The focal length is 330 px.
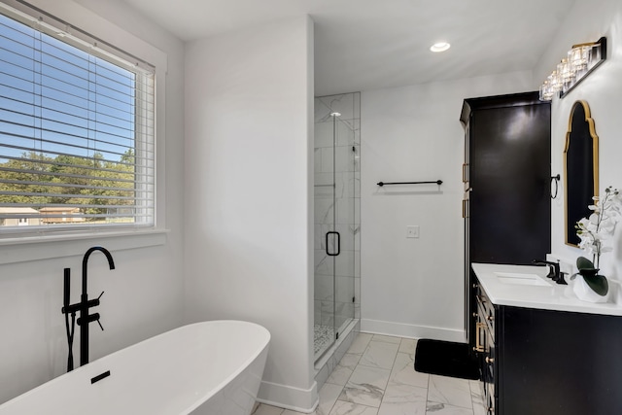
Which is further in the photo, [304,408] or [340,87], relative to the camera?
[340,87]

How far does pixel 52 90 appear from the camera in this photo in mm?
1700

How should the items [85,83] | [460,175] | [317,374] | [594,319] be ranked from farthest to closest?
1. [460,175]
2. [317,374]
3. [85,83]
4. [594,319]

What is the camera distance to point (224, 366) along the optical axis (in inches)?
81.8

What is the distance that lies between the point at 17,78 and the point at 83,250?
0.89 m

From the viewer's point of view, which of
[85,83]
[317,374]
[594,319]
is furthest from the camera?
[317,374]

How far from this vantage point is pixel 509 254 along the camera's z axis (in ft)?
8.22

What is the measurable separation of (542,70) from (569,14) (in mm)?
635

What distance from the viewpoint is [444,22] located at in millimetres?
2213

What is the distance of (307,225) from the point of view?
2.12 meters

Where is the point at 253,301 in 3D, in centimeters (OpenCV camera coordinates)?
(-40, 65, 229)

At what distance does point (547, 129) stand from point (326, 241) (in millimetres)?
1964

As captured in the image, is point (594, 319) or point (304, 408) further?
point (304, 408)

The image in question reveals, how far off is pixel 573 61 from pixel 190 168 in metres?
2.51

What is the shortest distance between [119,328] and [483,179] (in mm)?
2738

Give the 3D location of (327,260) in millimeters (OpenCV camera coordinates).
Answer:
(152, 508, 3131)

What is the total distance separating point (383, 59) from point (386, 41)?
33 cm

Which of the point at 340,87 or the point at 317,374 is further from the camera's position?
the point at 340,87

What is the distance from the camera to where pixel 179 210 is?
248 centimetres

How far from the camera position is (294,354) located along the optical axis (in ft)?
7.06

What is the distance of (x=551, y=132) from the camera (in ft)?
7.87

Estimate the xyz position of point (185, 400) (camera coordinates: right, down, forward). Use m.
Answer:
(-0.74, 1.13, 1.92)

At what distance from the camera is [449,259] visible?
10.6 ft
